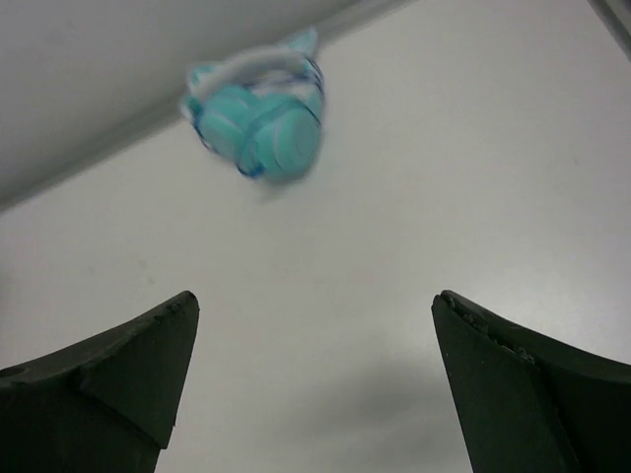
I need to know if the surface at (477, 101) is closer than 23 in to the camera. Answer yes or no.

yes

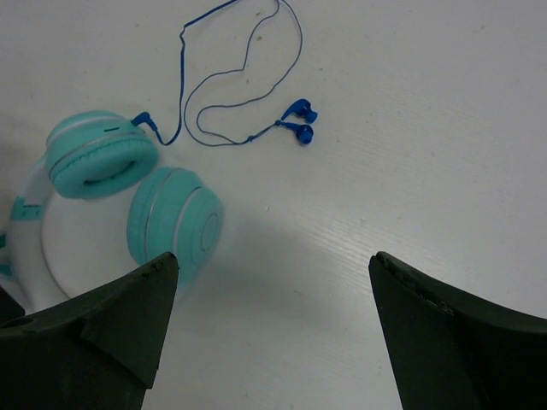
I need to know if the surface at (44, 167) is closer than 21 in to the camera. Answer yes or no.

yes

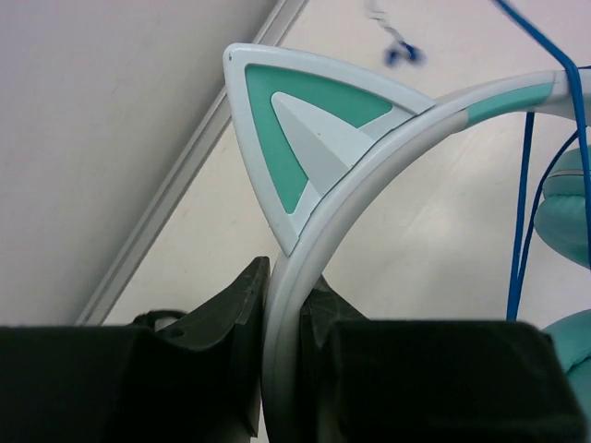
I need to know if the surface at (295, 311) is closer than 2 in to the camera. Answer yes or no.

no

